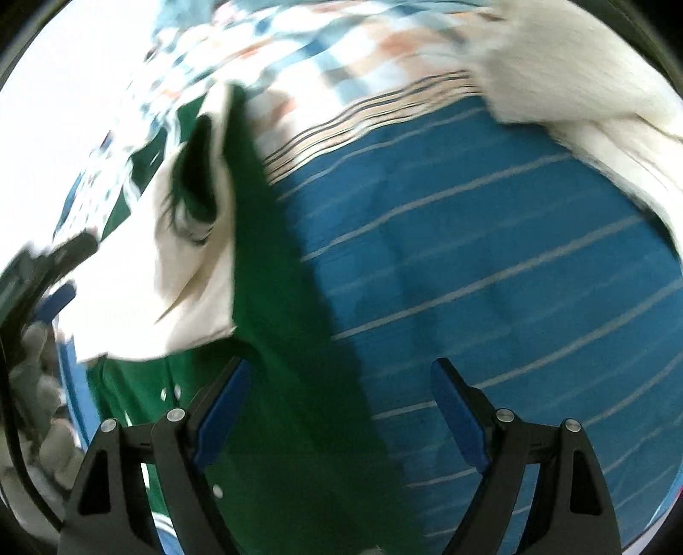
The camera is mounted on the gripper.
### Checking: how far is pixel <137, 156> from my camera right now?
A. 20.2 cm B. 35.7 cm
B

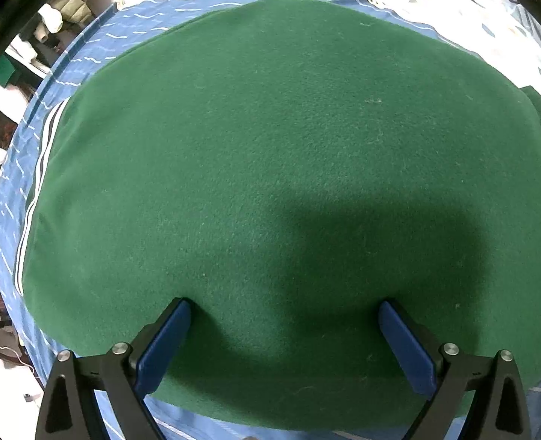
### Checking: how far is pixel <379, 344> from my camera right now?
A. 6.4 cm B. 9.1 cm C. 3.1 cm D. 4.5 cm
B

